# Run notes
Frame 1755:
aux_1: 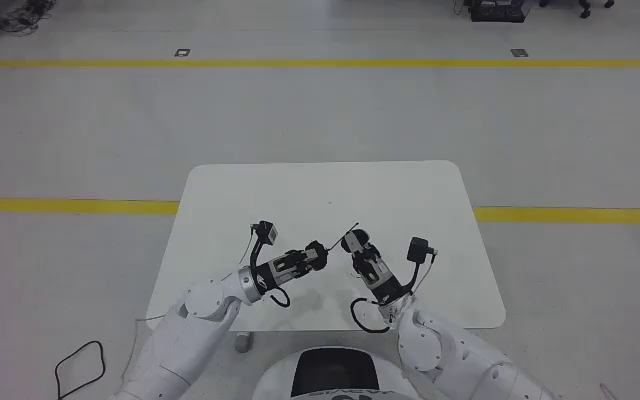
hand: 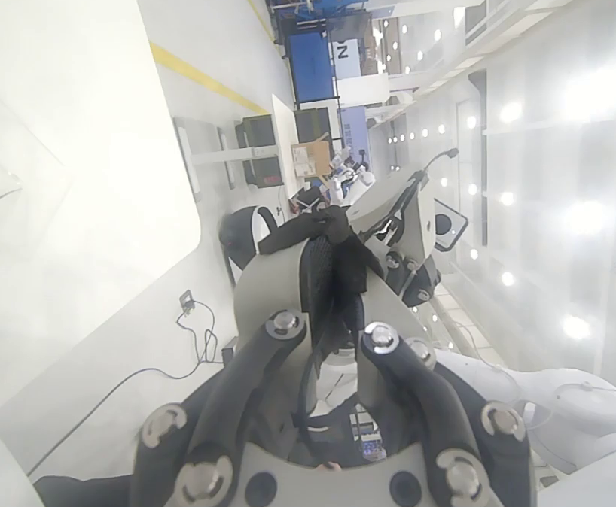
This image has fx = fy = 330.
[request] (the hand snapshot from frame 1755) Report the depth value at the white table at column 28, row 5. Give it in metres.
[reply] Approximately 0.34 meters.
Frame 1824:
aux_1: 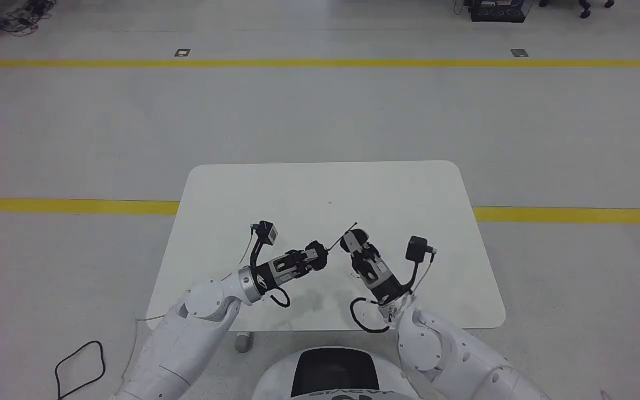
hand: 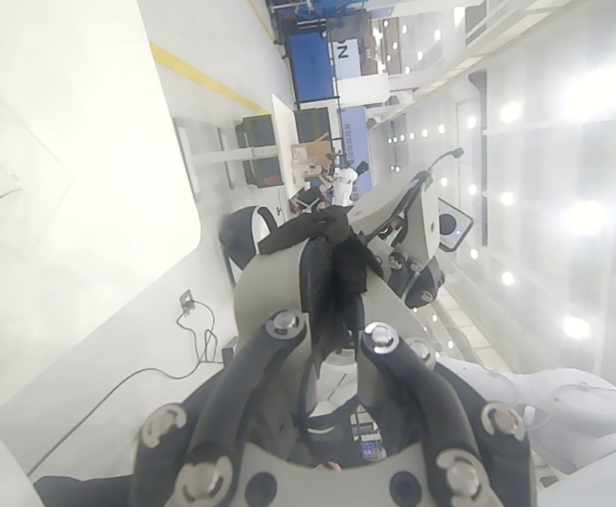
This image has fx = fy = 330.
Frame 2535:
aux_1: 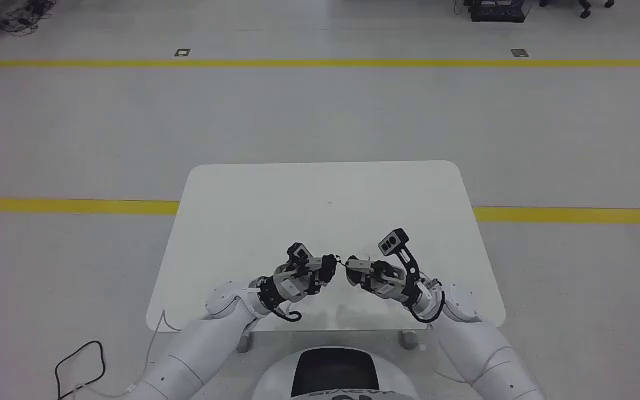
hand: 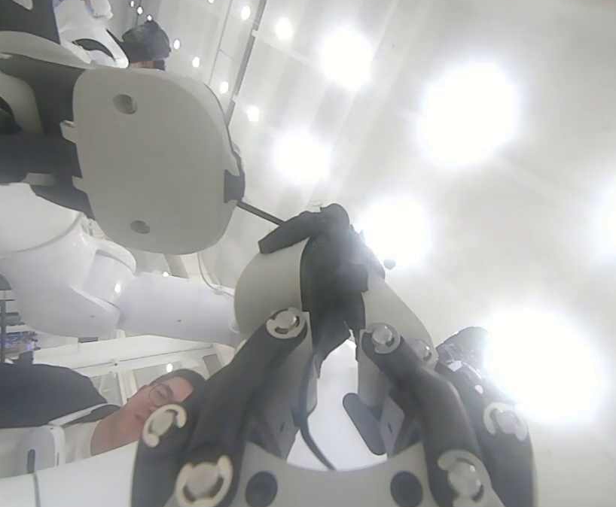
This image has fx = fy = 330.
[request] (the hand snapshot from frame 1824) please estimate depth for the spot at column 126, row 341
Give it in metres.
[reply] It's roughly 1.40 meters from the lens.
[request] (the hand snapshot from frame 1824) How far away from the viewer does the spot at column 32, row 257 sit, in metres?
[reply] Roughly 0.31 meters.
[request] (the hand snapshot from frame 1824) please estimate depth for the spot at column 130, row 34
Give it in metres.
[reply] Approximately 0.50 meters.
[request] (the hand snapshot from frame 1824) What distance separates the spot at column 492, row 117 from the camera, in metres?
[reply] Somewhere near 5.30 meters.
